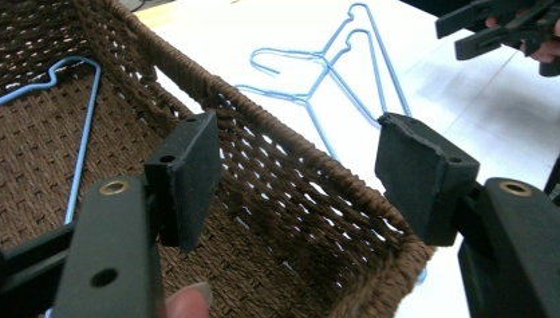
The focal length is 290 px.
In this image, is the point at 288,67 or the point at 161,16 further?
the point at 161,16

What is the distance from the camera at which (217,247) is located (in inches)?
8.81

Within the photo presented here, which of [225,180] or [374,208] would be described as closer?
[374,208]

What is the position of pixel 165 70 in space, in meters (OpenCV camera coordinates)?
(-0.084, -0.065, 0.212)

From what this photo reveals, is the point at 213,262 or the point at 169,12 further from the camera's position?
the point at 169,12

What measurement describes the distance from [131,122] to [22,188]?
0.104m

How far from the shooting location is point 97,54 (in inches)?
12.44

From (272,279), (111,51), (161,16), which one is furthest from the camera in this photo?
(161,16)

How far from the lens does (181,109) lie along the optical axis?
232 millimetres

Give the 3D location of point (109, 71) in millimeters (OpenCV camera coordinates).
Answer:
(-191, -97, 322)

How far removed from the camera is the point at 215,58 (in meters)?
0.384

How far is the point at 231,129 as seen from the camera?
0.190m

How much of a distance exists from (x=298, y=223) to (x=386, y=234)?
6.1cm

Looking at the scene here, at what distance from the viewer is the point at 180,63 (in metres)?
0.192

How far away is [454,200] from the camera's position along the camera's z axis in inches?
3.13

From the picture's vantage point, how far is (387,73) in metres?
0.408

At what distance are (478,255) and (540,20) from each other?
0.322 metres

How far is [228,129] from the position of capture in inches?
7.65

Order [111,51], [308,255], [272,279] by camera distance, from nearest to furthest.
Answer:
[308,255]
[272,279]
[111,51]

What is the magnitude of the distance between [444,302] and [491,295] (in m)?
0.191

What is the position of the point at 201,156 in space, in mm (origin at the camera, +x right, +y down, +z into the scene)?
(-25, -1, 93)

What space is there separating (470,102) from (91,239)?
448 millimetres

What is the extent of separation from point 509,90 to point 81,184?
53.6cm
